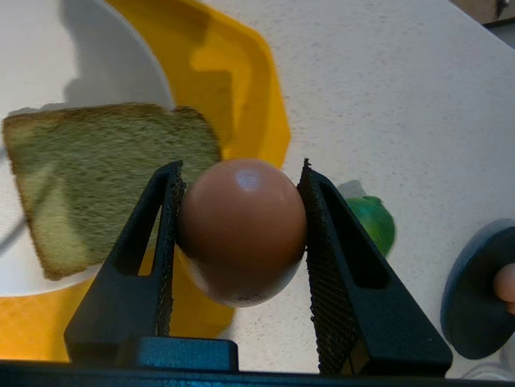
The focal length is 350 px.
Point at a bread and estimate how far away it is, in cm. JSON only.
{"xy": [99, 178], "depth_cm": 21.9}
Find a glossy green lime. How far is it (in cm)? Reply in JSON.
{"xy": [373, 220], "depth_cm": 30.2}
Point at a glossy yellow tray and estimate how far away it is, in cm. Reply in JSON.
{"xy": [237, 70], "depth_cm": 27.7}
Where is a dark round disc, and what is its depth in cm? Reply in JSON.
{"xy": [474, 306], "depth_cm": 47.5}
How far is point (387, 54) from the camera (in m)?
0.339
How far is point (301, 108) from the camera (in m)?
0.311
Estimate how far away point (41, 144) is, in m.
0.207
